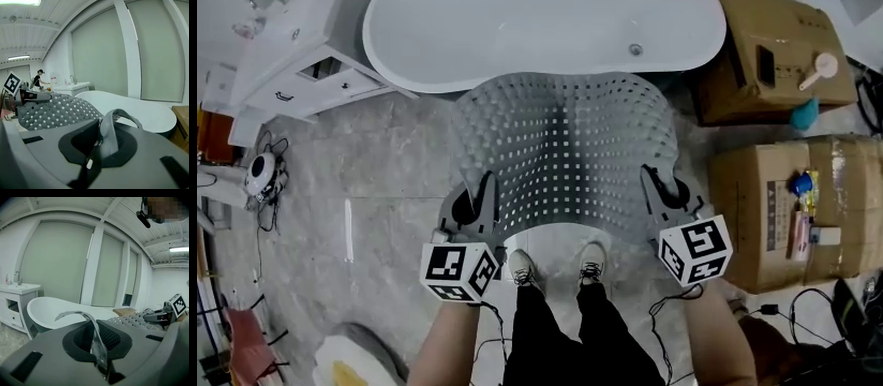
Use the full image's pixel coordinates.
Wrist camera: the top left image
I need the actual distance from point (118, 94) to point (110, 52), not the on-screen one. (in inches) Digits only.
33.5
Camera-to-point (85, 90) range? (in inches) Digits only.
52.6
Give the 3D distance separating point (117, 63) and point (54, 106). (in inches) Digits only.
45.0
Depth to point (54, 106), please. (in inches) Digits only.
10.4
